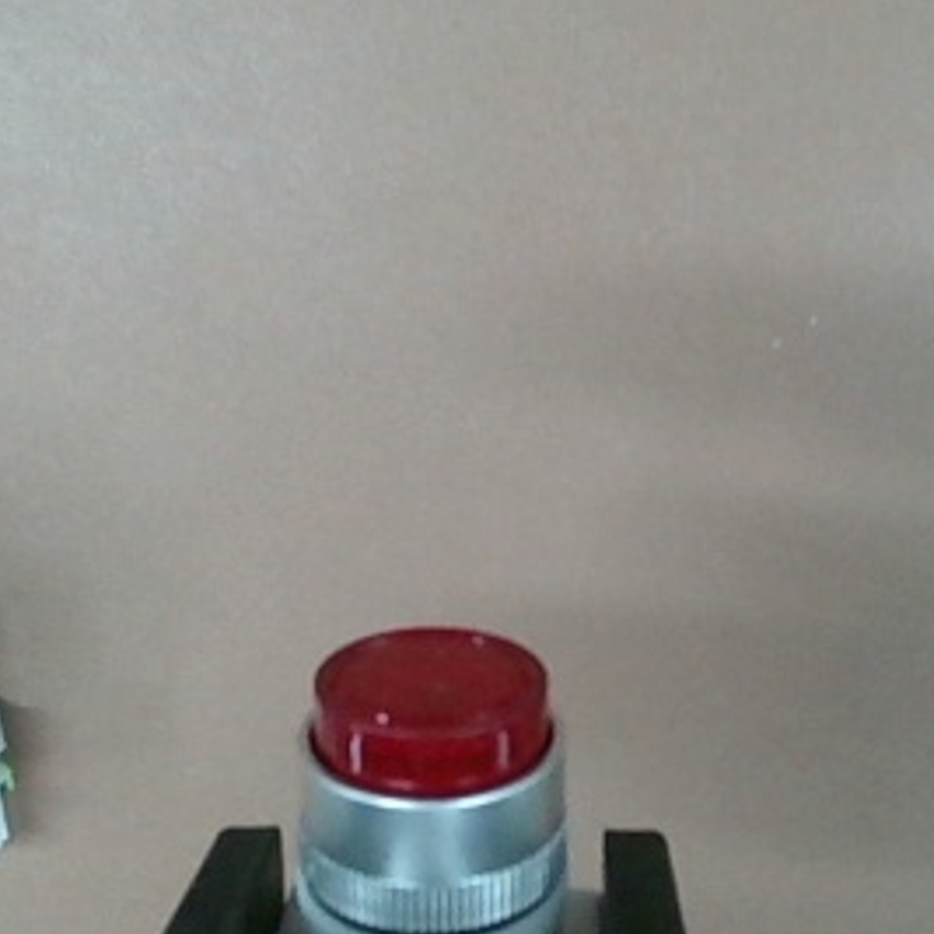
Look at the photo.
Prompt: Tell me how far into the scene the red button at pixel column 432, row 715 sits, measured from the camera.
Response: 13.1 centimetres or so.

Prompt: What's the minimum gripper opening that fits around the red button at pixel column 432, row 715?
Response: 2.3 centimetres

